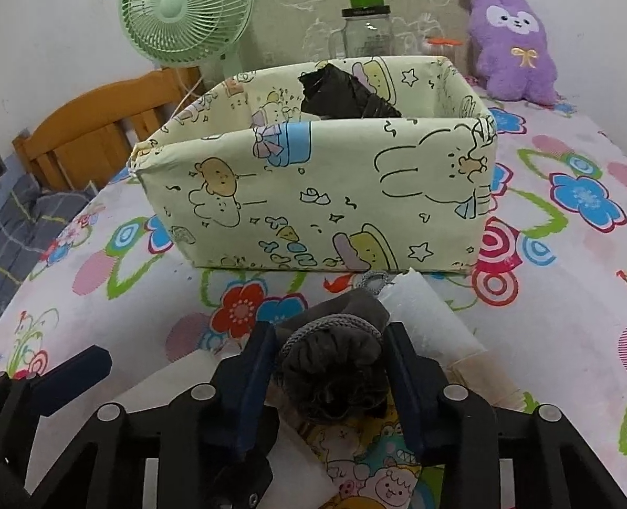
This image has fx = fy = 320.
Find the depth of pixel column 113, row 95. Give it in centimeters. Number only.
63.4
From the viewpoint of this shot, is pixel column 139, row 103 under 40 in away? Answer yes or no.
yes
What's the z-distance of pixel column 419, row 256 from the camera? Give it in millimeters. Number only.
170
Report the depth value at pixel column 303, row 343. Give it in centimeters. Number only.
10.6
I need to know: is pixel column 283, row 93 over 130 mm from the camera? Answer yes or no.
yes
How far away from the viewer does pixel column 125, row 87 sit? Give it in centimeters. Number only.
61.2
